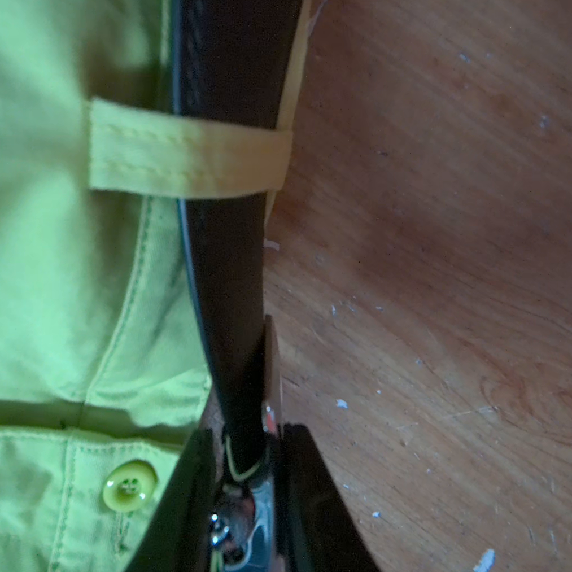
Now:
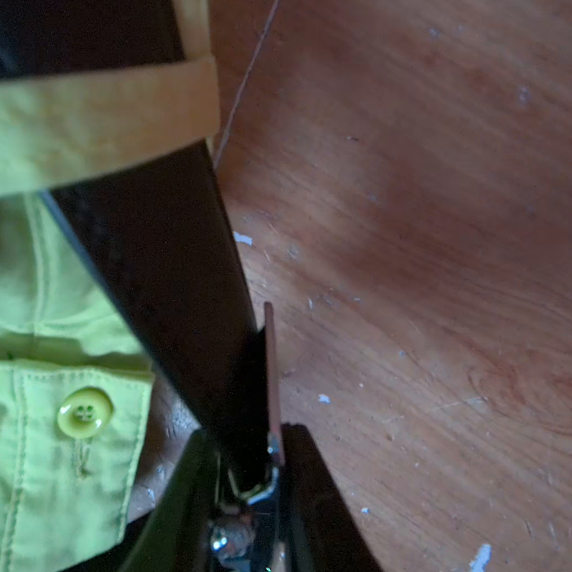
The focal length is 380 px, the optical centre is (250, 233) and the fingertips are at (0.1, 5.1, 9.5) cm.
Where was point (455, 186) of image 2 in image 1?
[477, 204]
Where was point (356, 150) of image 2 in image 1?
[385, 164]
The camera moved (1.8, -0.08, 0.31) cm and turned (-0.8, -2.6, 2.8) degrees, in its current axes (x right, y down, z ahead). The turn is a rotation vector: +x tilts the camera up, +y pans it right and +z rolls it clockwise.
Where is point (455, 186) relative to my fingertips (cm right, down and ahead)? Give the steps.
Same point in image 1: (477, 204)
Lens distortion: small
Corrected for the turn = (477, 204) rotated by (0.8, 2.6, -2.8) degrees = (500, 186)
Parallax in x = 500 - 455 = 45 px
Pixels from centre = 500 - 250 = 250 px
Depth = (focal length · move right - pixels from centre · move ahead) / parallax = (380 · 1.8 - 250 · 0.31) / 45 = (684 - 77.5) / 45 = 606.5 / 45 = 13.5 cm
Right of the camera = (x - centre x) · depth / focal length = (455 - 250) · 13.5 / 380 = 7.3 cm
Down from the camera = (y - centre y) · depth / focal length = (186 - 233) · 13.5 / 380 = -1.7 cm
Offset = (right, down, depth) - fingertips = (7.3, -1.7, 13.5) - (0.1, 5.1, 9.5) = (7.2, -6.8, 4.0) cm
Would the fingertips close on that exact spot? no
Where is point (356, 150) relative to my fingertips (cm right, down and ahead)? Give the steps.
Same point in image 1: (385, 164)
Lens distortion: small
Corrected for the turn = (385, 164) rotated by (0.8, 2.6, -2.8) degrees = (401, 150)
Parallax in x = 401 - 356 = 45 px
Pixels from centre = 401 - 250 = 151 px
Depth = (focal length · move right - pixels from centre · move ahead) / parallax = (380 · 1.8 - 151 · 0.31) / 45 = (684 - 46.81) / 45 = 637.19 / 45 = 14.2 cm
Right of the camera ≈ 4.0 cm
Down from the camera ≈ -2.9 cm
Offset = (right, down, depth) - fingertips = (4.0, -2.9, 14.2) - (0.1, 5.1, 9.5) = (3.9, -8.0, 4.7) cm
Would the fingertips close on that exact spot? no
